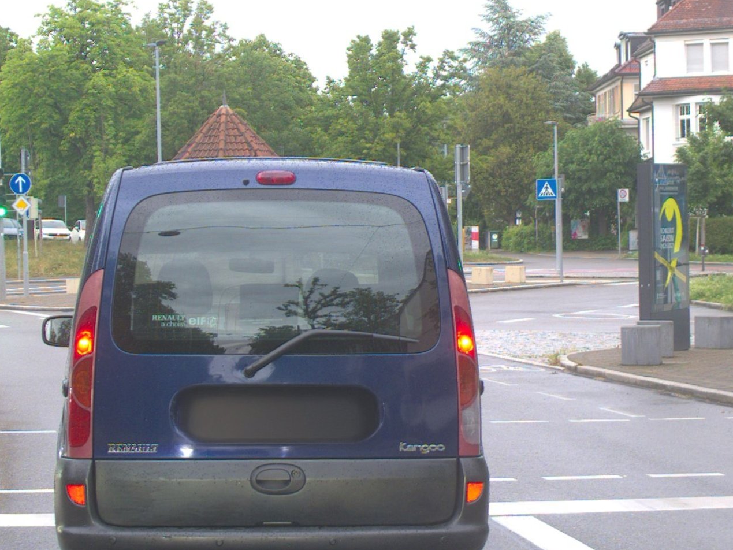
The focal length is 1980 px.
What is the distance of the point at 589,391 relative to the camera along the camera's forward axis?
20412 millimetres

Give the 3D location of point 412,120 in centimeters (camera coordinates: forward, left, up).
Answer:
(7643, -178, 593)

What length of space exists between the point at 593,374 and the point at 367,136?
180 ft

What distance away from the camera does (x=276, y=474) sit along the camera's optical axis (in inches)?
276

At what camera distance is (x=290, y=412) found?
7.05m

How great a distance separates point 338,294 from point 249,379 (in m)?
0.48

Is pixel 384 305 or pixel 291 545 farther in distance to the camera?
pixel 384 305

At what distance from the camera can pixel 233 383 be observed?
7003mm

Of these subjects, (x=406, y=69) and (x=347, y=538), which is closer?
(x=347, y=538)

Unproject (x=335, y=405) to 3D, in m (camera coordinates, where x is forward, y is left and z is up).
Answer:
(7.10, 0.11, -0.47)

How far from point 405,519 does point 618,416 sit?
10690 millimetres

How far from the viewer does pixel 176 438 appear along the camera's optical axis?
6.96m

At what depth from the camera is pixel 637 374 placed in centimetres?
2176

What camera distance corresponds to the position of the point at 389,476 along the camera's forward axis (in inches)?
277

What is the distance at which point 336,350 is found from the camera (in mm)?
7112

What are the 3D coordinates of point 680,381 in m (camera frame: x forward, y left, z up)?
(20.79, -3.29, -1.10)

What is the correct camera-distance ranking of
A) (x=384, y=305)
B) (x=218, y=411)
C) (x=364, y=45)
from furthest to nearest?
(x=364, y=45), (x=384, y=305), (x=218, y=411)

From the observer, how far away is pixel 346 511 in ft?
22.9

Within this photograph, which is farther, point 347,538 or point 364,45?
point 364,45

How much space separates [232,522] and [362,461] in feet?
1.66

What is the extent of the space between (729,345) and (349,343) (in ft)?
69.3

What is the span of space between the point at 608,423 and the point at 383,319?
968cm

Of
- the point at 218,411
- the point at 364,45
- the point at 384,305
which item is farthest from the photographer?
the point at 364,45
